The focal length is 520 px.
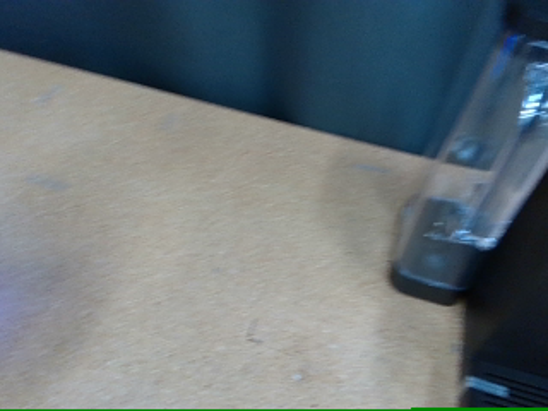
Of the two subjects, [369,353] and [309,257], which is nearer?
[369,353]

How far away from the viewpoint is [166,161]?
2.063ft

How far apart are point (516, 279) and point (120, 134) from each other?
0.47 m

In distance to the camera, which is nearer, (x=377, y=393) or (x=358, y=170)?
(x=377, y=393)

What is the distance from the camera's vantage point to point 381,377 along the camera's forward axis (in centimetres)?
47.4

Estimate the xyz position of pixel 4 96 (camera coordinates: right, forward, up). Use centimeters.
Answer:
(-36.0, 68.3, 14.0)

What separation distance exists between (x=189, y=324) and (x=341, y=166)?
0.898 ft

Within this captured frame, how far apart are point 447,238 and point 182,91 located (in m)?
0.43

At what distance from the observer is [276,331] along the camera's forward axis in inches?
19.48

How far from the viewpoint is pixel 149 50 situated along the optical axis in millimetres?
707

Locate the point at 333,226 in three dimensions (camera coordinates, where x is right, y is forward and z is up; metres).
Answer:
(0.056, 0.583, -0.024)

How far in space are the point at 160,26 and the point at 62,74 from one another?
0.518 ft

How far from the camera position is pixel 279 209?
594 mm

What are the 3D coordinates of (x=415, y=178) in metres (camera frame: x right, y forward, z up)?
(0.163, 0.643, 0.032)

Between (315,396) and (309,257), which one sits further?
(309,257)

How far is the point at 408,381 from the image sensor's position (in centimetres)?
47.4

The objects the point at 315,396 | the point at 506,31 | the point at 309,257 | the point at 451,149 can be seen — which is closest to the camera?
the point at 506,31

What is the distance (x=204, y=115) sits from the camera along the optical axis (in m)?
0.69

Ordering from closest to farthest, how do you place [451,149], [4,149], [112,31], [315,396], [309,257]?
[451,149] < [315,396] < [309,257] < [4,149] < [112,31]

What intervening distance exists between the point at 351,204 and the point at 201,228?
17.5 centimetres

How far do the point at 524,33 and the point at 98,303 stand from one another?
1.366ft

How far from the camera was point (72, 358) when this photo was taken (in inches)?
18.19

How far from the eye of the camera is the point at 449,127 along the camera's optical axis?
0.43 metres
